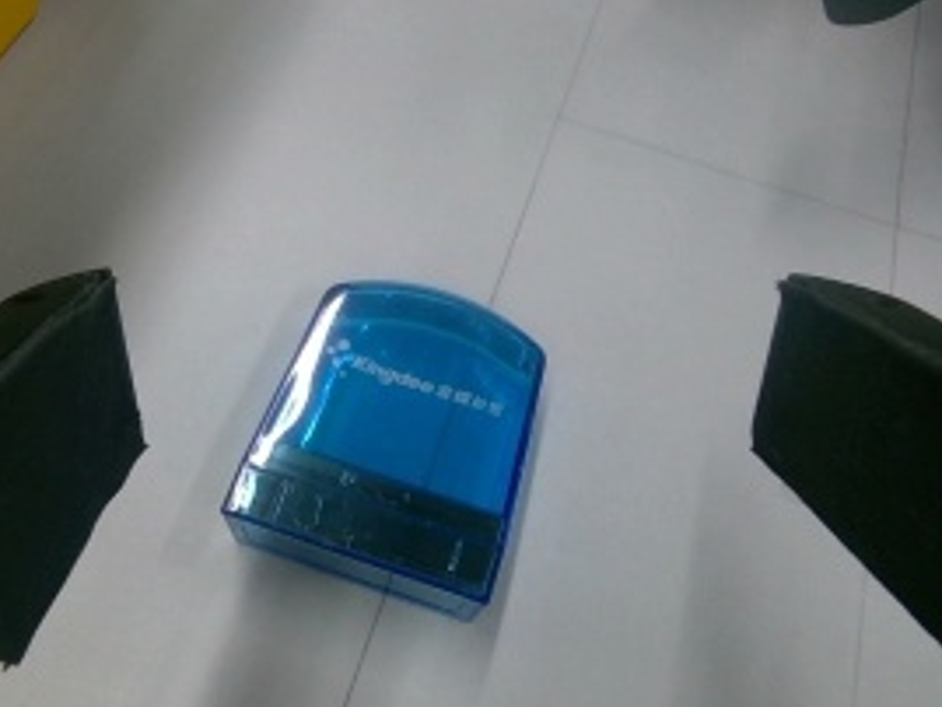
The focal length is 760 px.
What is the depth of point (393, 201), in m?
0.191
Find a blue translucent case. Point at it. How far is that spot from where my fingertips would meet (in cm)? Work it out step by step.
Where the fingertips would meet: pixel (428, 345), depth ≈ 10.8 cm
Blue translucent case: pixel (376, 477), depth ≈ 13.9 cm
Ahead = object depth − fingertip depth = 13.9 − 10.8 = 3.1 cm
Right of the fingertips ≈ -0.8 cm
Down from the fingertips ≈ 2.3 cm
Straight-line distance = √(ahead² + right² + down²) = √(3.1² + (-0.8)² + 2.3²) = 3.9 cm
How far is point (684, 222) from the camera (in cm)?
19.4
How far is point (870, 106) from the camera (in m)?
0.215
